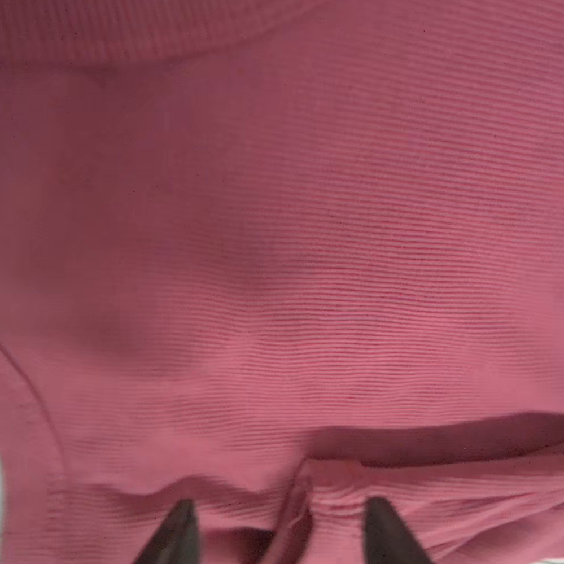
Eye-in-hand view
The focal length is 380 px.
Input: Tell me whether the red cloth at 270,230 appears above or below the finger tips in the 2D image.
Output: Above
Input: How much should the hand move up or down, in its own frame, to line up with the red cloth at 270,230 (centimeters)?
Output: 5.6 cm up
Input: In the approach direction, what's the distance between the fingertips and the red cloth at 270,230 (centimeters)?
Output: 4.5 cm
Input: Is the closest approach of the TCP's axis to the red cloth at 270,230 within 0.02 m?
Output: Nope
